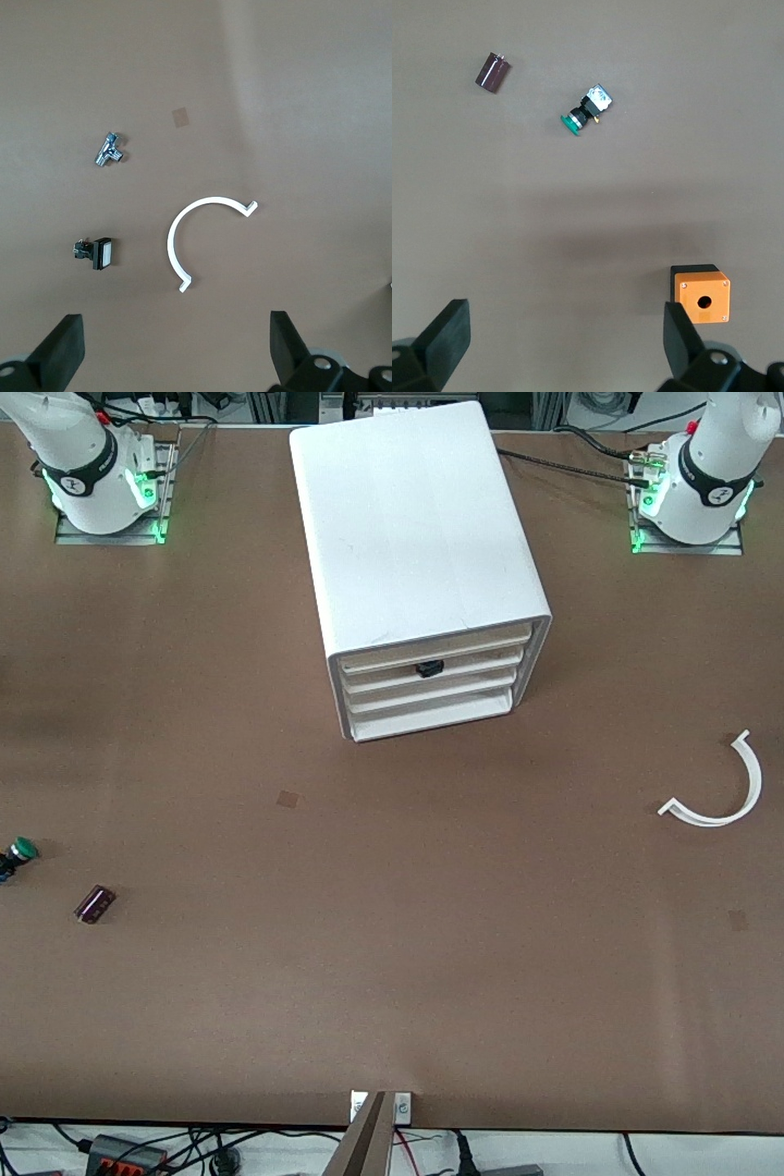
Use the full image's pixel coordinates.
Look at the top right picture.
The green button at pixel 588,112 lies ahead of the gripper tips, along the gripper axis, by 35.2 centimeters.
